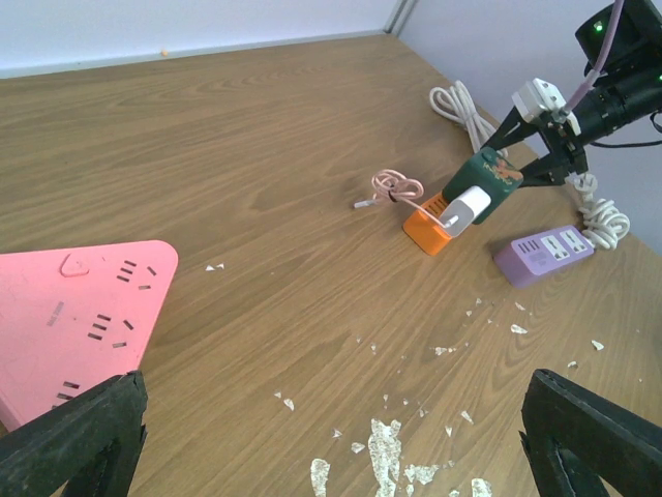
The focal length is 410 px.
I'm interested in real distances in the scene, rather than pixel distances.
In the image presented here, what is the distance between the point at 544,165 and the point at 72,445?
1.717 feet

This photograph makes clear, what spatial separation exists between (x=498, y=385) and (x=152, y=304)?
0.31m

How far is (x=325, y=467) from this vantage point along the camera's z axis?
27.4 centimetres

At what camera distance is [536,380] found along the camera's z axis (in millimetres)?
89

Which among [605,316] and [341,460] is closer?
[341,460]

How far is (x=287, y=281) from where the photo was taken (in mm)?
352

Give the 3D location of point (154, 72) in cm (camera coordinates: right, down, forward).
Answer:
(-19.4, -20.0, 44.7)

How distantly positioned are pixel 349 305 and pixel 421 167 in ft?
0.88

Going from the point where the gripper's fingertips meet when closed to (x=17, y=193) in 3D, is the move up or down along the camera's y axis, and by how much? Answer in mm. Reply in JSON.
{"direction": "up", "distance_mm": 79}

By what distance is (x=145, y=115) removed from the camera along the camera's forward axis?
403 millimetres

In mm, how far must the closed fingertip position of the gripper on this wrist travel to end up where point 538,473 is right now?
48

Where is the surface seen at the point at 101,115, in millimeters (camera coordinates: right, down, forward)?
(-215, -130, 381)

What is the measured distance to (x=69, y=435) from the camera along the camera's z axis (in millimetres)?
70

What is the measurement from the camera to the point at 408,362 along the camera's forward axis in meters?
0.35

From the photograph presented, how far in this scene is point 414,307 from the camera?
0.39 metres

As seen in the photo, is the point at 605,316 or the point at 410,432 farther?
the point at 605,316

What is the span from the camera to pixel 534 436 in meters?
0.09

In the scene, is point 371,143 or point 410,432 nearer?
point 410,432

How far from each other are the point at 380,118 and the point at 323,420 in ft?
1.42

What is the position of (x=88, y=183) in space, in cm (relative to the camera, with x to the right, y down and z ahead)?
(-19.9, -5.7, 33.2)

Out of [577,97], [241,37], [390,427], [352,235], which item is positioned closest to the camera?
[390,427]

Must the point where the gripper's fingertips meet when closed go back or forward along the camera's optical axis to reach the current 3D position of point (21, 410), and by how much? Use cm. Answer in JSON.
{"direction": "forward", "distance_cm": 10.3}

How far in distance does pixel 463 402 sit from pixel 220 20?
21.01 inches

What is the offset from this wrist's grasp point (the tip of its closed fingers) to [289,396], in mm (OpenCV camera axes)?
(-30, 70, 198)

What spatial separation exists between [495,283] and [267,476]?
32.8cm

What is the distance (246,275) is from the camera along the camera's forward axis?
340 mm

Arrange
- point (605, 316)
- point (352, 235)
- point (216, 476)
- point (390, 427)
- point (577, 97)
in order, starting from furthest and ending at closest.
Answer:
1. point (605, 316)
2. point (577, 97)
3. point (352, 235)
4. point (390, 427)
5. point (216, 476)
